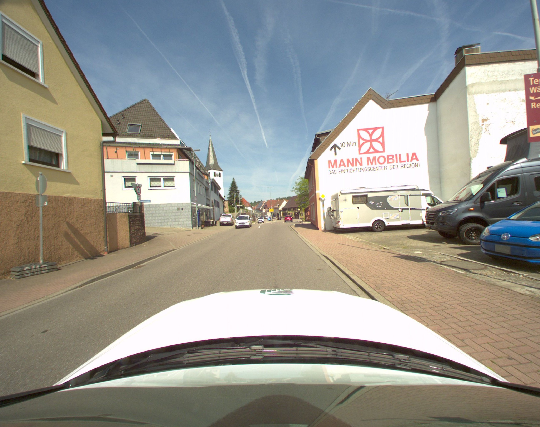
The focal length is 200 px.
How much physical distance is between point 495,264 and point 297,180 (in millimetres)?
36949

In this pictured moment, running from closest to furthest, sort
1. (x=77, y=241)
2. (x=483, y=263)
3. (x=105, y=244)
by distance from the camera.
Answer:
(x=483, y=263) < (x=77, y=241) < (x=105, y=244)

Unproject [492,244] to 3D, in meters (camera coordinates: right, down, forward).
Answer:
(5.09, 0.75, 4.70)

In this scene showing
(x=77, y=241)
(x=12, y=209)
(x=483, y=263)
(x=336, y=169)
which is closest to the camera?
(x=483, y=263)

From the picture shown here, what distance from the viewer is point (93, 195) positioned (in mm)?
8429

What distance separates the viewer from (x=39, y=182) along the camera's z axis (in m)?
6.49

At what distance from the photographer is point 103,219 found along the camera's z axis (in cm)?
881

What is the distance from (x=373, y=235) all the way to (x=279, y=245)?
17.6 ft

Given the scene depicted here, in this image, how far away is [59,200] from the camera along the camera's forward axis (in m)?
6.93

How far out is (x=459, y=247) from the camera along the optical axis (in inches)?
221

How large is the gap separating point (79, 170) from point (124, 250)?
12.9 ft

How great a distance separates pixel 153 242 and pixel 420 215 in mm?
14038

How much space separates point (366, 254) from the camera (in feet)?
20.7

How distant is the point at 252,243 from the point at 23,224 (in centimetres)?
786

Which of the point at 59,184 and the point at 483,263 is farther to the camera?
the point at 59,184

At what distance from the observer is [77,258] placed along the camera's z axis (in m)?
7.63

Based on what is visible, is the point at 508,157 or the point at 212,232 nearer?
the point at 508,157

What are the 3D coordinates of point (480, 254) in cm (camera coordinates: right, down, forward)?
(521, 104, 509)

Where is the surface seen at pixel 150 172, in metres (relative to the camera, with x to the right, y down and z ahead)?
(-12.06, -3.81, 19.78)

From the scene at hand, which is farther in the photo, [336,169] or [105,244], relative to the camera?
[336,169]

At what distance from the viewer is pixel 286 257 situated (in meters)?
7.07

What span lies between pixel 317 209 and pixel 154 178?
1612cm

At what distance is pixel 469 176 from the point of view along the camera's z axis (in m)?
8.19
